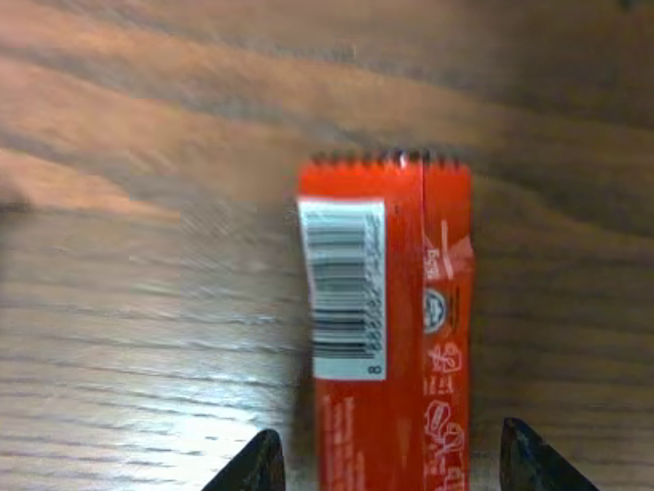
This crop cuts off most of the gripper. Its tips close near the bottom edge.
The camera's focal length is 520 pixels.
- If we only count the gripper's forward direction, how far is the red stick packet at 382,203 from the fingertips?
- approximately 2.2cm
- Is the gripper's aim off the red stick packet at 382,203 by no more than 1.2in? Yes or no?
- no
